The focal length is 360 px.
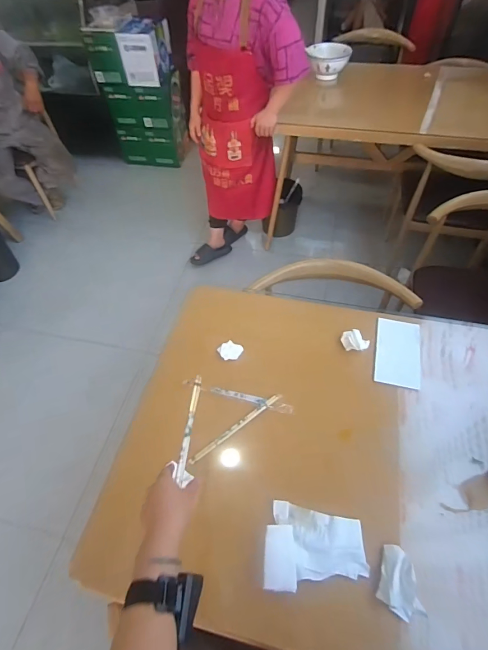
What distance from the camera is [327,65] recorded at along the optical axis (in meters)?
1.55

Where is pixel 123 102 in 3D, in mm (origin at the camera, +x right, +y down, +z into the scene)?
(-723, -1340, 2188)

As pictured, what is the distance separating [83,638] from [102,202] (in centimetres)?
216.7

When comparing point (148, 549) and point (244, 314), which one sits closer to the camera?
point (148, 549)

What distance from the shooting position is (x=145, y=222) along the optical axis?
95.41 inches

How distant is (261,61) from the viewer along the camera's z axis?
1.29 meters

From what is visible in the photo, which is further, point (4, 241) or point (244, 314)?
point (4, 241)

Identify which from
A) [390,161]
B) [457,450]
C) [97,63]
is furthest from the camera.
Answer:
[97,63]

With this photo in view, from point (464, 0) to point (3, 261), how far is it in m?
2.73

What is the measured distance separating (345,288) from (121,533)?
4.524 feet

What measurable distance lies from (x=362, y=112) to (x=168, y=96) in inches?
49.43

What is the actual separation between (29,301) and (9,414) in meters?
0.69

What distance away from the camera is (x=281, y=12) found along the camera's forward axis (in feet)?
3.86

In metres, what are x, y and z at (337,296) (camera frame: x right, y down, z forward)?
(0.450, -0.136, 1.742)

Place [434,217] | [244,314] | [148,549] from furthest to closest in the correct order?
[434,217] → [244,314] → [148,549]

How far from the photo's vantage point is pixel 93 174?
2227mm

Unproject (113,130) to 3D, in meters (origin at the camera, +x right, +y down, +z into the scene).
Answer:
(-0.856, -1.279, 2.389)

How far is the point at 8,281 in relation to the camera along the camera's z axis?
205.4 cm

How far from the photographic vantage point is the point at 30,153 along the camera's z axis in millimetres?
1966

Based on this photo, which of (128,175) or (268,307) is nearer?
(268,307)

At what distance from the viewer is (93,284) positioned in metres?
2.41

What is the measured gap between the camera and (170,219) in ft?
8.01

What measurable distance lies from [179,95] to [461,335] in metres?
2.15
